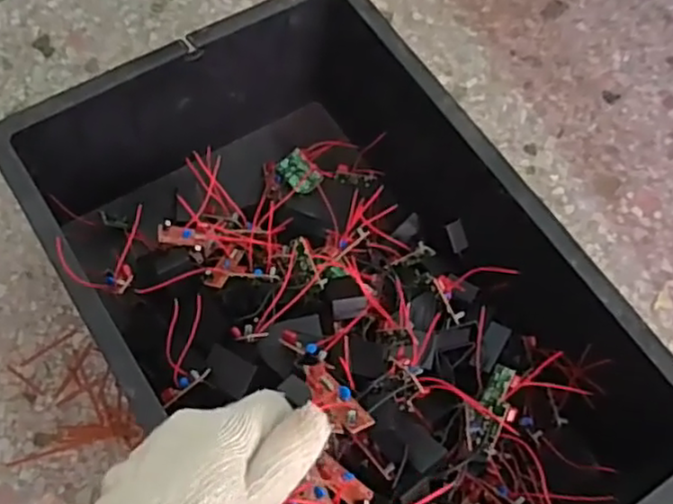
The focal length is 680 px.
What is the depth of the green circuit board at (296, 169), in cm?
71.8
